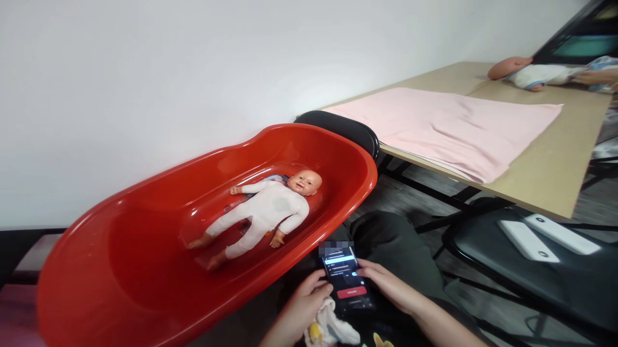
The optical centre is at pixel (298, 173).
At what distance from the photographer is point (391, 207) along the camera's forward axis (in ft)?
3.53

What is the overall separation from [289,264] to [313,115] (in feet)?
1.98

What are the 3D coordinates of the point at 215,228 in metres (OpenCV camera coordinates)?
(-0.262, 0.229, 0.483)

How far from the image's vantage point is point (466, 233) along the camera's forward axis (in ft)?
1.83

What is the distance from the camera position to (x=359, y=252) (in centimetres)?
47.2

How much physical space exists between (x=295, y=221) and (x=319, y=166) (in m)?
0.26

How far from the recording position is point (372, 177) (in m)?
0.41

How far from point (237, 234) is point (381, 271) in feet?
1.40

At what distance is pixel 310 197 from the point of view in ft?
1.91

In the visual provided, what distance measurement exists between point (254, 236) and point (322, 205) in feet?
0.82

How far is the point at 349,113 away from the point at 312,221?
57.8cm

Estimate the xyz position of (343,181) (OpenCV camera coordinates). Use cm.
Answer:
(15.3, 3.8, 53.0)

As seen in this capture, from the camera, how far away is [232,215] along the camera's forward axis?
496mm

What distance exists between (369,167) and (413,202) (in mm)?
1001

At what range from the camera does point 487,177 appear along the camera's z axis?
1.168 ft

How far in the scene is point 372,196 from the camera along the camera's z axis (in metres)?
1.12

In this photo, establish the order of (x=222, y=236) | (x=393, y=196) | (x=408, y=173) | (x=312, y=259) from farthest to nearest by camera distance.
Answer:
(x=408, y=173)
(x=393, y=196)
(x=222, y=236)
(x=312, y=259)

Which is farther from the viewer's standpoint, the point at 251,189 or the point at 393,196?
the point at 393,196

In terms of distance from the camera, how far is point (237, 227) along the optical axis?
20.76 inches

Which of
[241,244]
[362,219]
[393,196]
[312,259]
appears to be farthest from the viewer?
[393,196]

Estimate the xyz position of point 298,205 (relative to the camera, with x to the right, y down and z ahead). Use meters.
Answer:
(-0.001, 0.140, 0.504)

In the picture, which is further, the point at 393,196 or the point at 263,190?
the point at 393,196

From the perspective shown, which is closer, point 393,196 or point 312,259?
point 312,259
